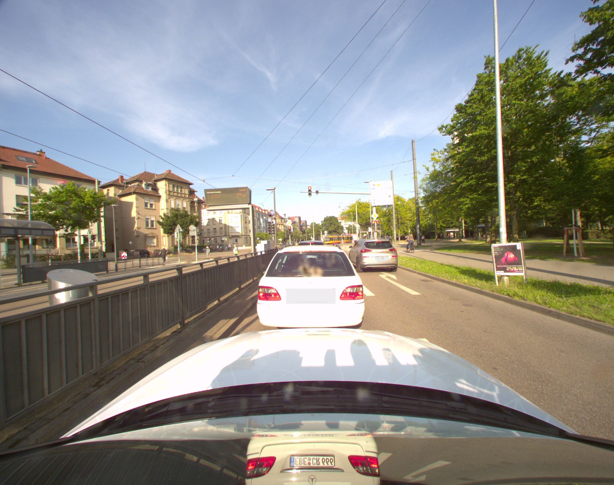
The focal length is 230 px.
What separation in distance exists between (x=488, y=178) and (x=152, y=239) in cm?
5411

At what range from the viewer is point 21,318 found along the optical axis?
18.8ft

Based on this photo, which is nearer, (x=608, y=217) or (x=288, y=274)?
(x=288, y=274)

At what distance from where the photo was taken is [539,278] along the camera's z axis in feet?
22.7

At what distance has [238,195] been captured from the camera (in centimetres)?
861

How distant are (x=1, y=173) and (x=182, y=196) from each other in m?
23.9

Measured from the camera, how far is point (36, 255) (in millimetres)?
29324

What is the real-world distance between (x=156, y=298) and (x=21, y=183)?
5004 centimetres

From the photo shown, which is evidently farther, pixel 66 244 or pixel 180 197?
pixel 180 197

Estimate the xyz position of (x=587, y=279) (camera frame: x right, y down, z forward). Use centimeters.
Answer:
(758, 103, 631)

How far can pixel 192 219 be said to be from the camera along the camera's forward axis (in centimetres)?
4423

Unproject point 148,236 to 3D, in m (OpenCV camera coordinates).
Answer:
(-32.37, -0.97, 45.65)

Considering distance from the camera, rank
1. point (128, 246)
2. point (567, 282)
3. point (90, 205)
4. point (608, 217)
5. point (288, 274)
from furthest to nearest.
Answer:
point (128, 246), point (608, 217), point (90, 205), point (567, 282), point (288, 274)

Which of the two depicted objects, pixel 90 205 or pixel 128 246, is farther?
pixel 128 246

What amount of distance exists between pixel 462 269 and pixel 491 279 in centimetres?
211

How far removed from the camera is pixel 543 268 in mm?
8239

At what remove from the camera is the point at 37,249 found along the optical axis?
32456mm

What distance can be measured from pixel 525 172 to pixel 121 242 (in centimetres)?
5988

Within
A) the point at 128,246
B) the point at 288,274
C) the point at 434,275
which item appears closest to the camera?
the point at 288,274

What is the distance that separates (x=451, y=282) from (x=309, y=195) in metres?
13.4

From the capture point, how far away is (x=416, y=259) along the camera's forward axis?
14113 millimetres

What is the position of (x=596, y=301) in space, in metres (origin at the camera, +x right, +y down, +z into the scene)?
(5.64, 1.17, 4.54)

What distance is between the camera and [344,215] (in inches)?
2828
